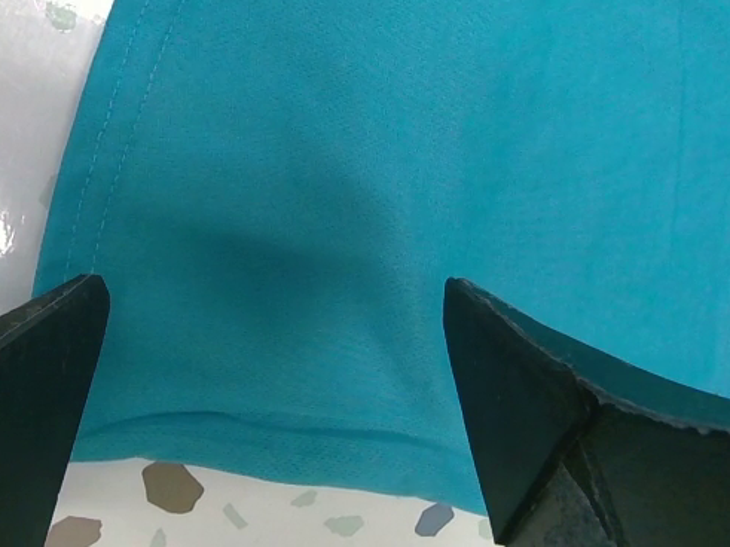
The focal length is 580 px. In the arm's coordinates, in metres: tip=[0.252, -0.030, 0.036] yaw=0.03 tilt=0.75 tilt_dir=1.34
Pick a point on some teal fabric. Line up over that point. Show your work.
Teal fabric: at (400, 63)
Going straight down, the gripper lands at: (255, 265)
Error right in the picture ≈ 0.045 m
Error up in the picture ≈ 0.062 m
Picture right, in the arm's axes = (cos(yaw), sin(yaw)) = (cos(0.03), sin(0.03)) = (1.000, 0.030)
Picture up, in the arm's axes = (-sin(yaw), cos(yaw)) = (-0.030, 1.000)
Move = error right × picture right + error up × picture up = 0.045 × (1.000, 0.030) + 0.062 × (-0.030, 1.000) = (0.043, 0.063) m
New position = tip + move = (0.252, -0.030) + (0.043, 0.063) = (0.295, 0.033) m
Distance to move = √(0.043² + 0.063²) = 0.076 m
Already lined up (within 0.02 m)? 0.076 ≥ 0.02, so no
